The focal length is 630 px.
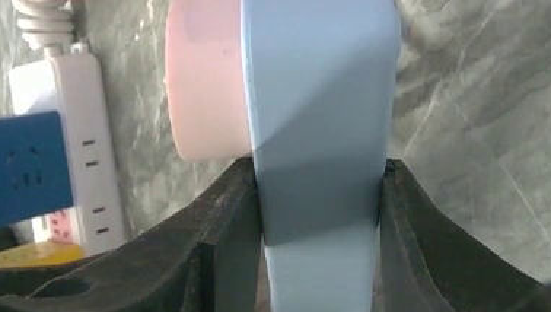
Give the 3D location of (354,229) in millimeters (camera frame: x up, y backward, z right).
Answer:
(-16, -141, 18)

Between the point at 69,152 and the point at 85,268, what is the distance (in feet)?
1.059

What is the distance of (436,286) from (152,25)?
0.999 ft

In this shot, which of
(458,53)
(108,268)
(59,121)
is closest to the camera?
(108,268)

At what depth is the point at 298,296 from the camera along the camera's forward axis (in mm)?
160

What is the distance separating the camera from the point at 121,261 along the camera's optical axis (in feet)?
0.291

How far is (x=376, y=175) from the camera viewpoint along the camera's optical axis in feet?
0.416

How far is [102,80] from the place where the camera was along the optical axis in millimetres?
409

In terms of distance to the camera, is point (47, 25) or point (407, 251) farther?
point (47, 25)

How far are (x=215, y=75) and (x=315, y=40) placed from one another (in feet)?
0.089

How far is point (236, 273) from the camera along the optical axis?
0.325 feet

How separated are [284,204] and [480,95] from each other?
0.102 metres

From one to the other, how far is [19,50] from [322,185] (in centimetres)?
44.0

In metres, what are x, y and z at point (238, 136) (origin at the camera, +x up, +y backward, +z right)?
(0.004, -0.128, -0.007)

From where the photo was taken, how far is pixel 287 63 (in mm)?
104

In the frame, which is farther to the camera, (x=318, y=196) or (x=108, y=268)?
(x=318, y=196)

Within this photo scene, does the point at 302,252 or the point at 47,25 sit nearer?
the point at 302,252

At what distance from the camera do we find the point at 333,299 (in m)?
0.163

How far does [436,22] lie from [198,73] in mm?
118

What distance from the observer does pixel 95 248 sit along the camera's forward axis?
1.329ft

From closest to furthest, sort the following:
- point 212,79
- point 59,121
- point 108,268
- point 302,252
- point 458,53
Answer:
1. point 108,268
2. point 212,79
3. point 302,252
4. point 458,53
5. point 59,121

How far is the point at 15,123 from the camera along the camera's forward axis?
1.223ft

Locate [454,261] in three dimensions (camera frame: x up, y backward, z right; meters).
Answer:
(-0.014, -0.083, 0.024)
